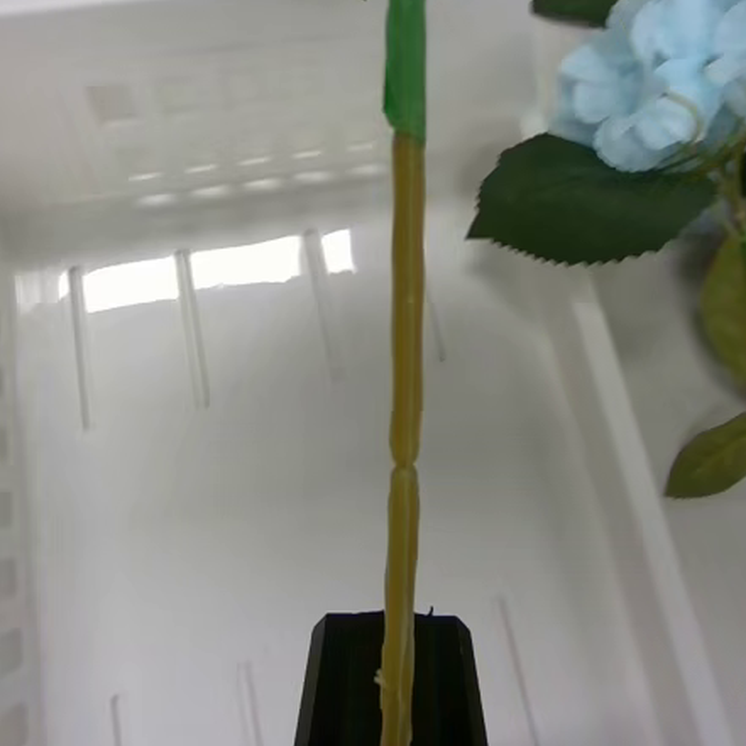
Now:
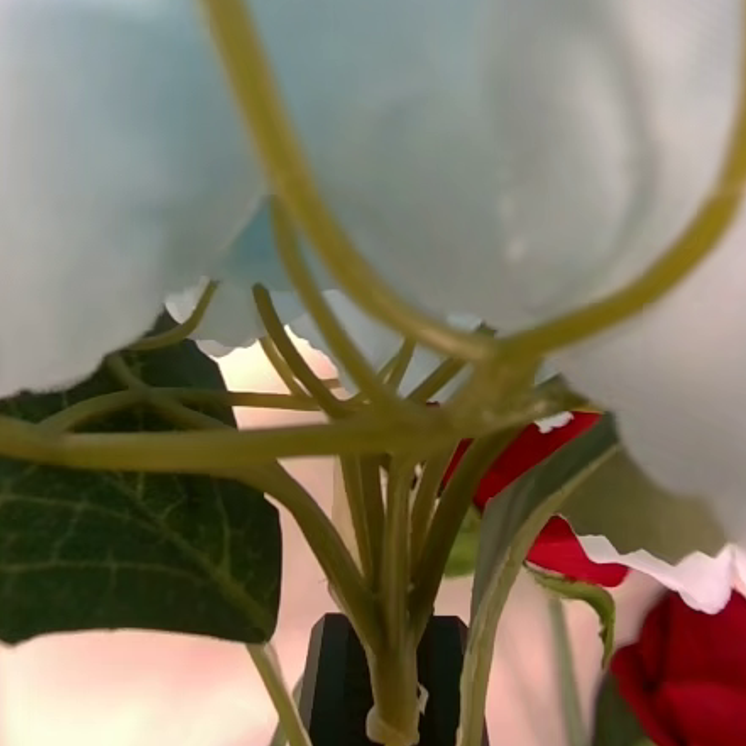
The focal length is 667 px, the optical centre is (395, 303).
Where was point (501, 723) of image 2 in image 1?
out of view
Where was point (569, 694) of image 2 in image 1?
out of view
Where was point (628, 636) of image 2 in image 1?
out of view
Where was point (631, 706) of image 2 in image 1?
out of view
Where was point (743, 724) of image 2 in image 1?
out of view
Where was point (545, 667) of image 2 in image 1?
out of view
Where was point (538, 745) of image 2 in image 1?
out of view
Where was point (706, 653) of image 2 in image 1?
out of view
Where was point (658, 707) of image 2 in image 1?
out of view
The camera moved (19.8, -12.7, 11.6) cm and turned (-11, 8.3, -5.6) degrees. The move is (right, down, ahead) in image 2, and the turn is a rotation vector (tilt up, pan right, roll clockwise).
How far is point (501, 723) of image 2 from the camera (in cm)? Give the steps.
In image 1: out of view, so can't triangulate
Estimated depth ≈ 26.9 cm
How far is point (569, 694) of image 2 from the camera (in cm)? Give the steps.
In image 1: out of view, so can't triangulate
Estimated depth ≈ 27.8 cm
